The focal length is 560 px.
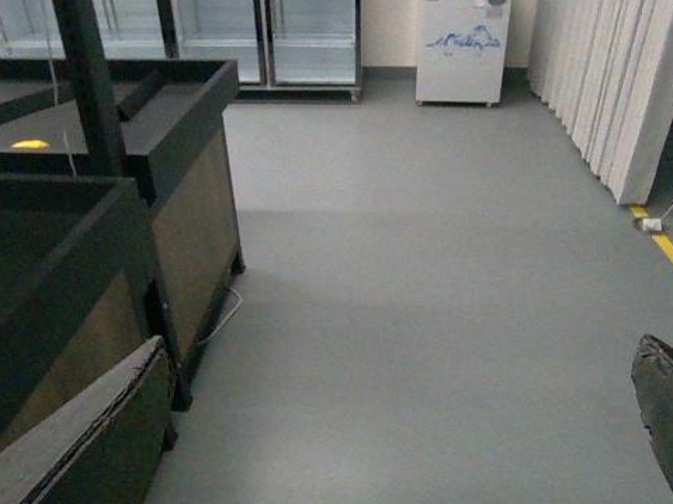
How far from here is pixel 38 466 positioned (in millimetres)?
70

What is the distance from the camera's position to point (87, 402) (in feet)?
0.272

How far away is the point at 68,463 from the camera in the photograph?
0.233ft

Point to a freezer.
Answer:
(464, 28)

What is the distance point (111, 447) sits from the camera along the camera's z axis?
80 millimetres

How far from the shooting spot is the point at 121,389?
0.085m
